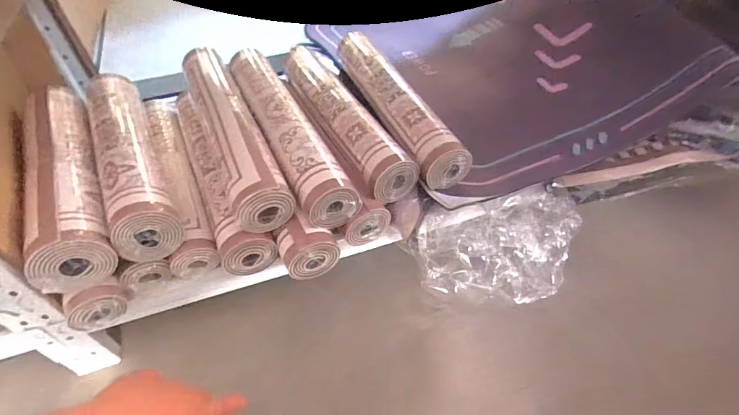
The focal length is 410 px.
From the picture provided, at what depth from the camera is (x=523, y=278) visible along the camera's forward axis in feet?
2.675

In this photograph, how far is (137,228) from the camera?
62.0 centimetres

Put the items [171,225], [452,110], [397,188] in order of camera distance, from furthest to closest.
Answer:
[452,110], [397,188], [171,225]

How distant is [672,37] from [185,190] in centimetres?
114.6

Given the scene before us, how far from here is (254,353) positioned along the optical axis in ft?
2.796

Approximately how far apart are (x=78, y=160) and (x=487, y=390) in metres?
0.859

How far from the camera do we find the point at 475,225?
0.778 m

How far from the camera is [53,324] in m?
0.677

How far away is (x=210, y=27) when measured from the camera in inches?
62.68

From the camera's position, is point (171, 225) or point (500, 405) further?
point (500, 405)

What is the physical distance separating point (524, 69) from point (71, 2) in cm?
126.3

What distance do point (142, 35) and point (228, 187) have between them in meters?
1.061

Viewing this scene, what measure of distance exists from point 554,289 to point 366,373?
0.396m

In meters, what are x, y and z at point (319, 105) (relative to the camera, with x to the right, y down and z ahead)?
(-0.107, -0.215, 0.874)

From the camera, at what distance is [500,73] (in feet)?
3.294

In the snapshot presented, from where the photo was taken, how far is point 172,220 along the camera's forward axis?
0.667 m

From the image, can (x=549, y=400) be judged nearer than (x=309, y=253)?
No

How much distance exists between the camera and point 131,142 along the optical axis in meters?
0.767

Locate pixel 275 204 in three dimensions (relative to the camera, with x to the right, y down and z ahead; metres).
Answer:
(-0.146, -0.004, 0.644)

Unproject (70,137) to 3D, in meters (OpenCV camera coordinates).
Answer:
(-0.551, -0.130, 0.761)

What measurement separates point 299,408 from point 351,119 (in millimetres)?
565

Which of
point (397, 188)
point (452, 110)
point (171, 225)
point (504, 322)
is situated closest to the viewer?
point (171, 225)
